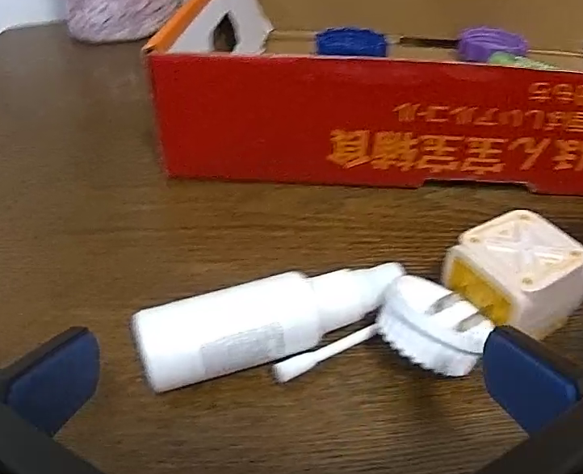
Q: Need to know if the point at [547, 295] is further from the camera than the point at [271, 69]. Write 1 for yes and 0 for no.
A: 0
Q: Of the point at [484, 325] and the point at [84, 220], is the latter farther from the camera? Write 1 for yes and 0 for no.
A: 1
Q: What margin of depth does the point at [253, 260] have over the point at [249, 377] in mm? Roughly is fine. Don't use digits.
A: fifty-three millimetres
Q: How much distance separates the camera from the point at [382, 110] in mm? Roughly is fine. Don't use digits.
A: two hundred seventy-four millimetres
